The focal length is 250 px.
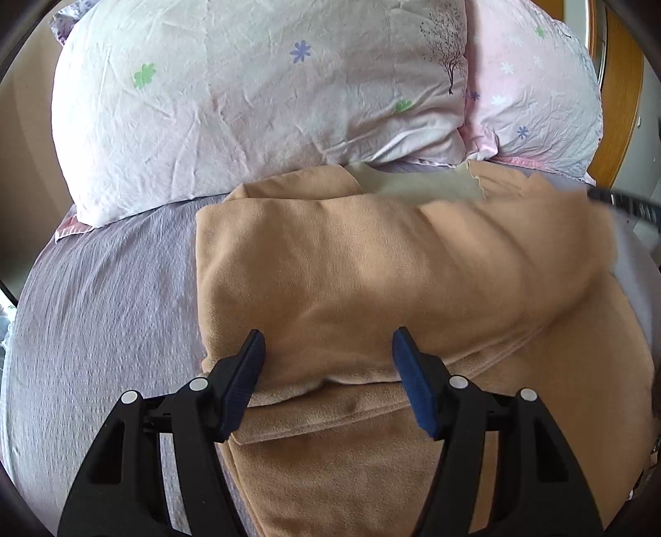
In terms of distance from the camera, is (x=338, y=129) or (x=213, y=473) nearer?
(x=213, y=473)

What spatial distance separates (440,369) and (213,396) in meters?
0.08

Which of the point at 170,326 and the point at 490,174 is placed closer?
the point at 170,326

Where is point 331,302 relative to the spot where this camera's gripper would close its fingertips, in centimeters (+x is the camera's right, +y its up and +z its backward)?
(0.2, 1.8, -0.8)

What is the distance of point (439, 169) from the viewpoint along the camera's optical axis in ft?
0.88

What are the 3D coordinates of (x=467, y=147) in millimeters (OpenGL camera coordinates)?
(188, 166, -277)

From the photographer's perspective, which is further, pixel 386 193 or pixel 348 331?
pixel 386 193

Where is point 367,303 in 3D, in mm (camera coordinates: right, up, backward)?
(21, -18, -137)

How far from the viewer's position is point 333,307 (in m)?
0.14

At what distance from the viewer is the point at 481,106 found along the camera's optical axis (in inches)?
9.40

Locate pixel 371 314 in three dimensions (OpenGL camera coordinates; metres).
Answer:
(0.023, -0.023, -0.134)

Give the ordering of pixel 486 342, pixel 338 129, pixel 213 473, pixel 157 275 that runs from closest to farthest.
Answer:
pixel 213 473 → pixel 486 342 → pixel 157 275 → pixel 338 129

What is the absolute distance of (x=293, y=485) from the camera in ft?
0.29

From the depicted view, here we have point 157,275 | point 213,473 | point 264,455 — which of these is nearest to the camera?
point 213,473

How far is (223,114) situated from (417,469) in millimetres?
269

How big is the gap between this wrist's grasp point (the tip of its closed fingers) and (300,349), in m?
0.02

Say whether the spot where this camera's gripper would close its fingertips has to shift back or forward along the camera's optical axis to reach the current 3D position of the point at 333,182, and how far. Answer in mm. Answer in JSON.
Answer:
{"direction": "forward", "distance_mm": 89}

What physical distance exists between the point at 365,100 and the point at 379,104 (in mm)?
15

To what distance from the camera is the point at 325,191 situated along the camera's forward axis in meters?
0.21

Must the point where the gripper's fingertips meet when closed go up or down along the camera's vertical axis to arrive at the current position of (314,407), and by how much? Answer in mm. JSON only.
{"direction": "down", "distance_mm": 29}

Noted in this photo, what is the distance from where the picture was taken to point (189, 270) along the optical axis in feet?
0.54

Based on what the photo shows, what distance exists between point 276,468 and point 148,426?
0.07 meters

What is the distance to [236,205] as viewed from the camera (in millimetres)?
176

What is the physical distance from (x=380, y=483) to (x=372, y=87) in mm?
284

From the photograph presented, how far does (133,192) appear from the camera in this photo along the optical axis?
180 millimetres

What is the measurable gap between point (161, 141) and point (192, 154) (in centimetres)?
3.3

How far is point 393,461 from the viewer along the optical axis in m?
0.10
